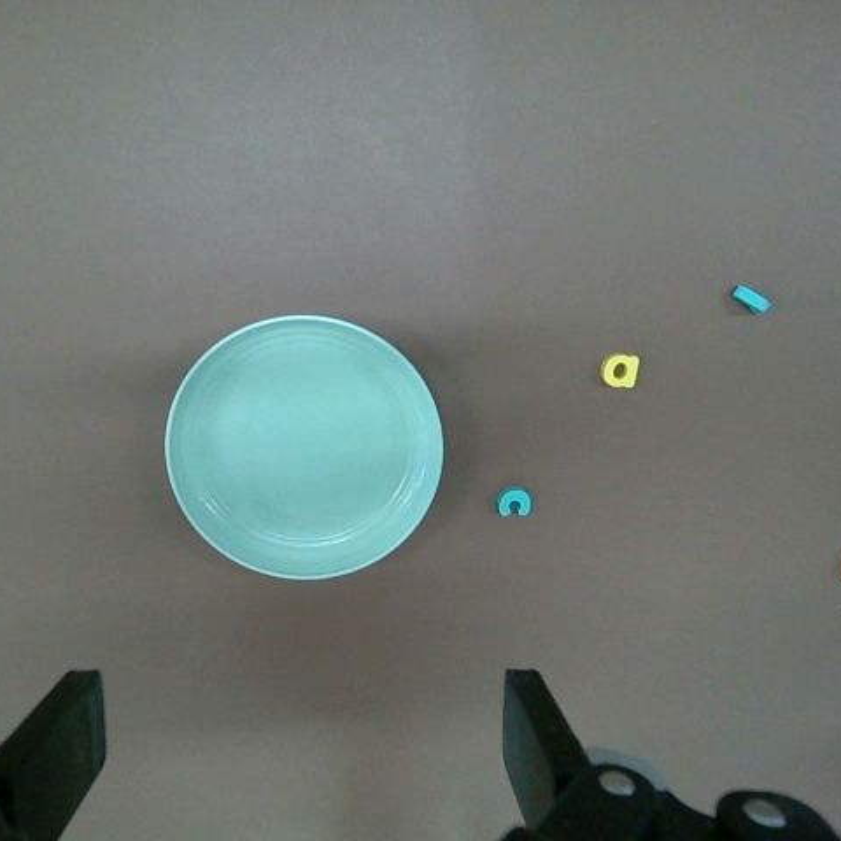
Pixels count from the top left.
How far would the fingers have to move in a straight line to touch the green plate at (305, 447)?
1. 1567mm
2. 344mm
3. 734mm
2
